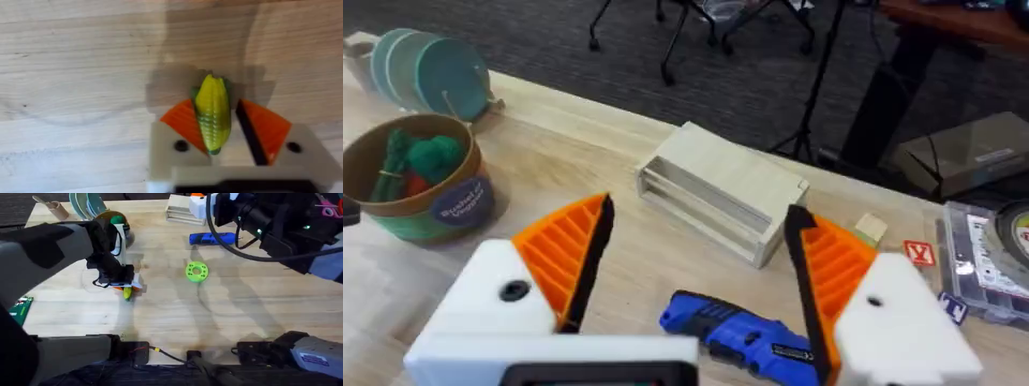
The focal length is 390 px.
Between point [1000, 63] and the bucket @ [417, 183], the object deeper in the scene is point [1000, 63].
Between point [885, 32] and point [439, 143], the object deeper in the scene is point [885, 32].
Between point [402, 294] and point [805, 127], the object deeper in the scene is point [805, 127].
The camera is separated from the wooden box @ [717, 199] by 46.8cm.
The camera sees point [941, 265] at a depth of 44.2cm.
